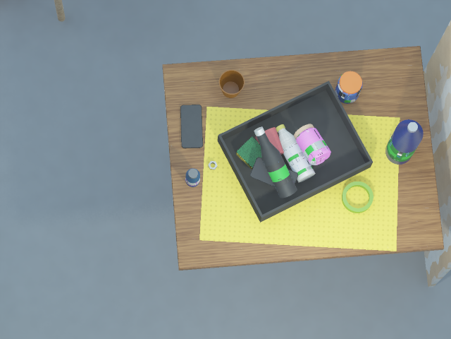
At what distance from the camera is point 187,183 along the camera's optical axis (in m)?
5.208

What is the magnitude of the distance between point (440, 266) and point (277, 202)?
2.491 feet

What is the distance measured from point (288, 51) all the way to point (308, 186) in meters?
1.018

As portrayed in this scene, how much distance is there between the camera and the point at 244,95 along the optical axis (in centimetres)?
530.0

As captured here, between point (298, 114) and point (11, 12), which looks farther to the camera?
point (11, 12)

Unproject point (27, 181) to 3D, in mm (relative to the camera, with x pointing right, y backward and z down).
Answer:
(-726, -5976, 43)

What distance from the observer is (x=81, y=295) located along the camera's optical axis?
5887mm

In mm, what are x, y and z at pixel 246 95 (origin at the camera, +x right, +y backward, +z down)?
(67, -5300, -239)

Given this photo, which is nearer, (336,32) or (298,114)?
(298,114)

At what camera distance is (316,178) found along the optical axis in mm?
5241

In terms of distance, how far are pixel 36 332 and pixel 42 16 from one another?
46.76 inches

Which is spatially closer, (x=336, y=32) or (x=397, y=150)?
(x=397, y=150)

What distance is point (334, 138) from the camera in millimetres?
5274

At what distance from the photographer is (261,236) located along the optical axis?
204.51 inches

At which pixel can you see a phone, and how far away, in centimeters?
(191,126), 526.1 centimeters

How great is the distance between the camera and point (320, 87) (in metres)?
5.237

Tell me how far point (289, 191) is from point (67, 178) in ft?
3.817

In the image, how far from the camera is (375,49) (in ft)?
17.556
